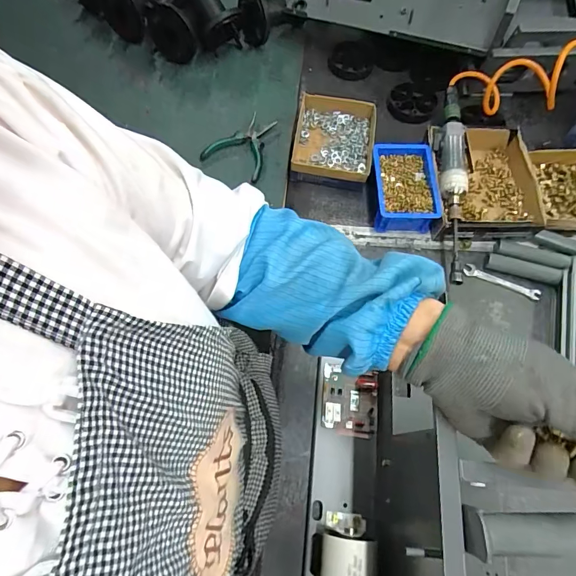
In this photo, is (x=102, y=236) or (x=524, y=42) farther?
(x=524, y=42)

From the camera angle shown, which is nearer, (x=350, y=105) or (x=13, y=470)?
(x=13, y=470)

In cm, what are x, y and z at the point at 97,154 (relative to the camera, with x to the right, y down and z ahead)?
(-10.5, -7.3, 21.5)

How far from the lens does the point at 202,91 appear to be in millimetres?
788

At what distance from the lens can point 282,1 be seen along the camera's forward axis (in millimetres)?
780

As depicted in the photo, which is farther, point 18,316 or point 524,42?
point 524,42

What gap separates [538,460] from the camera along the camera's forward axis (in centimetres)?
25.1

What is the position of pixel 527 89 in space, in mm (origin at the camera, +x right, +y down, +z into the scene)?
(466, -386, 759)

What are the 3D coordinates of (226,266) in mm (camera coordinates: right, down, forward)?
(-51, -18, 326)

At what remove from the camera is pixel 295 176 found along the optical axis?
0.68 meters

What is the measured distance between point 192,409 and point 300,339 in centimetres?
11.3

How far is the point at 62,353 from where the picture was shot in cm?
18.4

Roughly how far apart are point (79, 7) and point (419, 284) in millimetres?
1058

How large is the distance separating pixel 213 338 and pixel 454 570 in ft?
0.70

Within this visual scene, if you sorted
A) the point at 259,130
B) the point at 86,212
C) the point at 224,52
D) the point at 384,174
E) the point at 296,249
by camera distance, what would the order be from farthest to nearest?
the point at 224,52, the point at 259,130, the point at 384,174, the point at 296,249, the point at 86,212

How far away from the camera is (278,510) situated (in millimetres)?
488

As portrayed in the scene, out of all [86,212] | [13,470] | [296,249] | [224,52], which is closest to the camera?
[13,470]

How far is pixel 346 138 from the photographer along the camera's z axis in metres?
0.71

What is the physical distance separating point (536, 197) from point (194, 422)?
0.68 metres

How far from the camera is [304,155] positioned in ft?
2.28

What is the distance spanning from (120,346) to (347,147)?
0.61 m

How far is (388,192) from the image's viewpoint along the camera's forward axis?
2.114 feet

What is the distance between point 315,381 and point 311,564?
0.22 meters
